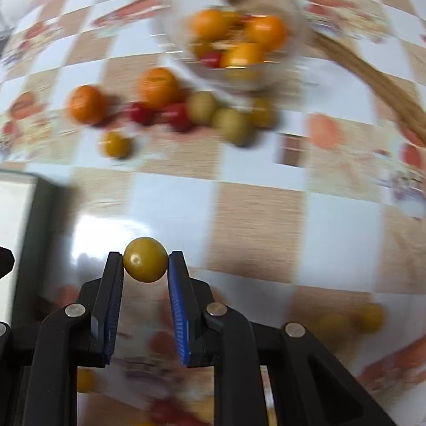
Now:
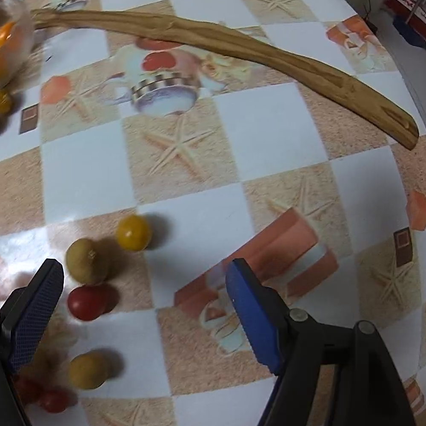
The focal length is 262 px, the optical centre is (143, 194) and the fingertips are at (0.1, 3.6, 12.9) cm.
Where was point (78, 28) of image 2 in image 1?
[339, 65]
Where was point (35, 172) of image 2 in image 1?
[292, 221]
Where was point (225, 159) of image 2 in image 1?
out of view
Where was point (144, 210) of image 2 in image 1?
[374, 298]
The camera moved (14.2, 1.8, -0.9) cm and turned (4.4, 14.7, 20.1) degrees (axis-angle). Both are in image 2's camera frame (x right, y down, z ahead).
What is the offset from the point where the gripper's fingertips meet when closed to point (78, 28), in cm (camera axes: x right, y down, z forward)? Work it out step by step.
Match in image 1: (339, 65)
Lens distortion: too large to triangulate
Estimated depth ≈ 21.2 cm
Right of the camera ≈ -6.4 cm
Down from the camera ≈ -16.1 cm
Offset = (right, down, depth) − fingertips = (-6.4, -16.1, 21.2) − (0.1, 3.6, 12.9) = (-6.5, -19.7, 8.3) cm
Between the fingers? no
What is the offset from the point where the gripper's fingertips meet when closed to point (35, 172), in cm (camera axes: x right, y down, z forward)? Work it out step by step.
Match in image 1: (292, 221)
Lens distortion: too large to triangulate
Estimated depth ≈ 18.4 cm
Right of the camera ≈ -8.1 cm
Down from the camera ≈ -1.6 cm
Offset = (right, down, depth) − fingertips = (-8.1, -1.6, 18.4) − (0.1, 3.6, 12.9) = (-8.2, -5.2, 5.5) cm
Between the fingers? no
